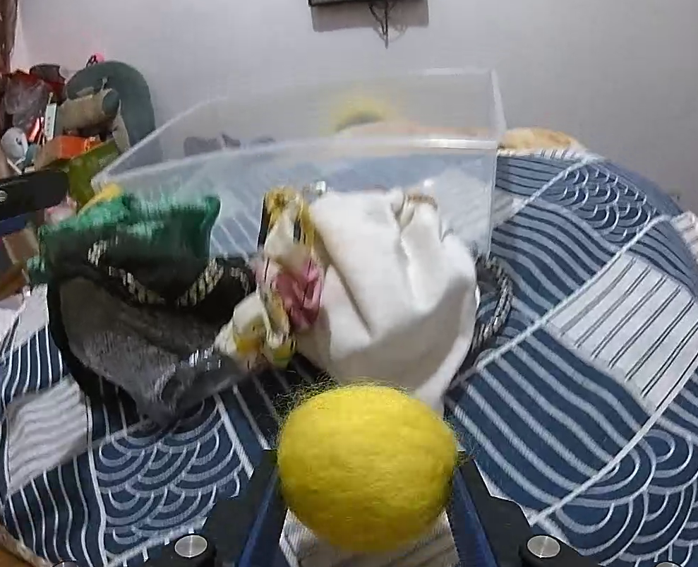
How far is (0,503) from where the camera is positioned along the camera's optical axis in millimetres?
160

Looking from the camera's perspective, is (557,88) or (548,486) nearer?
(548,486)

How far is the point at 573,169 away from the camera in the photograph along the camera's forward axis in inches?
11.03

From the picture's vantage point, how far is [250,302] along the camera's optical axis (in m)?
0.164

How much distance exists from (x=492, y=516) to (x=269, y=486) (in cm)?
5.0

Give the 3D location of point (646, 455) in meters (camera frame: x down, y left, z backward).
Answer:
(0.061, -0.116, -0.131)

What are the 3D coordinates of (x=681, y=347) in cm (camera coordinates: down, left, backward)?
(2.3, -15.5, -15.9)

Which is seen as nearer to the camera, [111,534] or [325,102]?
[111,534]

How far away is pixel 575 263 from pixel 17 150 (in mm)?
2134

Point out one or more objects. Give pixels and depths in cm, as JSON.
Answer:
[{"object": "yellow felt ball", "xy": [368, 466], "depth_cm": 9.2}]

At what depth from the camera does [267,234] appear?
0.585 feet

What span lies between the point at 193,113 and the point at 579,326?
1.131 feet

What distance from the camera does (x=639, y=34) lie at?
1.162m

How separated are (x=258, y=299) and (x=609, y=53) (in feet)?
5.604

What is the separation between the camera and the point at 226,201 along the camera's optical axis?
0.824ft

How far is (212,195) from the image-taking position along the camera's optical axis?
0.249m

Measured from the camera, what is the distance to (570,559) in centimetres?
5.9

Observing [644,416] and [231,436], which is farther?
[231,436]
